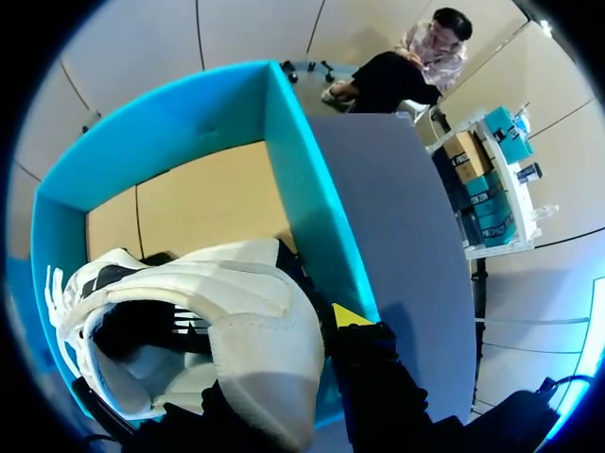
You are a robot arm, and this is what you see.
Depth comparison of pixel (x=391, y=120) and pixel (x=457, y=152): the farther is pixel (x=457, y=152).
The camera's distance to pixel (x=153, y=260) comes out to 0.193 metres.
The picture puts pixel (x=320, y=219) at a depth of 0.138 metres.
